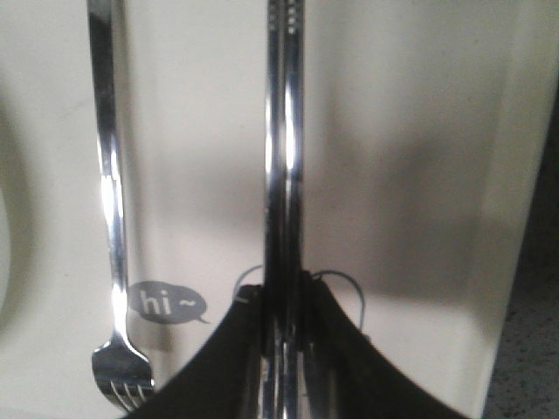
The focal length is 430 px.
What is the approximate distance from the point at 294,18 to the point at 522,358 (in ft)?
0.432

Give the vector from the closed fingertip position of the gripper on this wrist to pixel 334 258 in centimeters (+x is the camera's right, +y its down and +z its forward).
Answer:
(1.7, -1.2, 2.9)

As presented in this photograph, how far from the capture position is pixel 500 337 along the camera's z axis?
14.5 cm

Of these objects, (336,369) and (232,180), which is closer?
(336,369)

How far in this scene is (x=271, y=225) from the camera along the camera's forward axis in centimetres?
12.1

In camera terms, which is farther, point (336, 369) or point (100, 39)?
point (100, 39)

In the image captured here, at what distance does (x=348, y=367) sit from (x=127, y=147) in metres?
0.105

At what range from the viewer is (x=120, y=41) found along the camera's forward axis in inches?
5.29

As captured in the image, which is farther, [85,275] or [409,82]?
[85,275]

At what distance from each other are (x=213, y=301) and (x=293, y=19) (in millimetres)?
101

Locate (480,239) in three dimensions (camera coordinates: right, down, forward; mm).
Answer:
(64, 13, 135)

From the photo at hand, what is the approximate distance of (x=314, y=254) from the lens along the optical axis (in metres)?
0.146

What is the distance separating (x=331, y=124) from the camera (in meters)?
0.132

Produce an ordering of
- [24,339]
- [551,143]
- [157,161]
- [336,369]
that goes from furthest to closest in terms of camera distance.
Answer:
[24,339] → [157,161] → [551,143] → [336,369]

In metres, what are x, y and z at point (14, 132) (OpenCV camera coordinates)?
(-0.091, -0.023, 0.150)

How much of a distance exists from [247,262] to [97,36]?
3.43 inches

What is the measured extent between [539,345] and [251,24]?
0.454 ft

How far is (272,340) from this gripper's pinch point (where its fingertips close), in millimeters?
11

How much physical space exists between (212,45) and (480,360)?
13.6 centimetres

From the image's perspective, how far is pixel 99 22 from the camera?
0.434 feet

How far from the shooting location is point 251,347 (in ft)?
0.274

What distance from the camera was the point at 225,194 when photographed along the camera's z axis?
144 mm

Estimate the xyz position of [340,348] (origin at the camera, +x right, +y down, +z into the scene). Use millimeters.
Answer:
(12, 28, 80)

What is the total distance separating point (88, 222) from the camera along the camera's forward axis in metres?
0.156

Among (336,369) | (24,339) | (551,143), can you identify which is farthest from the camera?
(24,339)

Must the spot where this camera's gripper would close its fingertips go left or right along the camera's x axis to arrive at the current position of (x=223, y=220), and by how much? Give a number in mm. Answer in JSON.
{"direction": "left", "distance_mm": 21}

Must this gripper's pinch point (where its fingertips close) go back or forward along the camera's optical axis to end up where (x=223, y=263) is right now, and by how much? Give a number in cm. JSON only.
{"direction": "forward", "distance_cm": 3.6}
